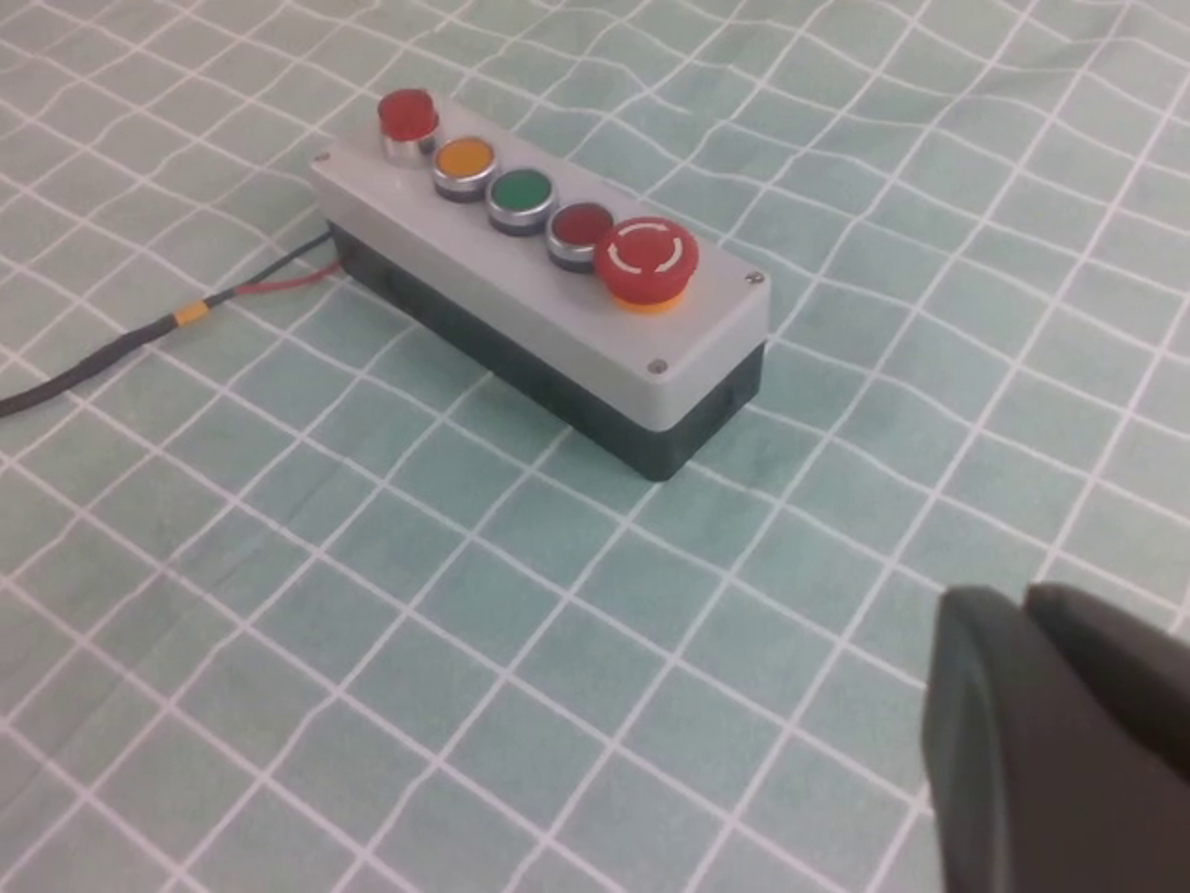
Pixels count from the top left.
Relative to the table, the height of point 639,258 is 8.4 cm.
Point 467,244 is 6.4 cm above the table.
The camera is 37.8 cm above the table.
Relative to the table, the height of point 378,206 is 6.4 cm.
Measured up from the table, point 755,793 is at 0.0 cm.
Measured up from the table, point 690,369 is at 5.8 cm.
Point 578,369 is 4.4 cm above the table.
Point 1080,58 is 0.0 cm above the table.
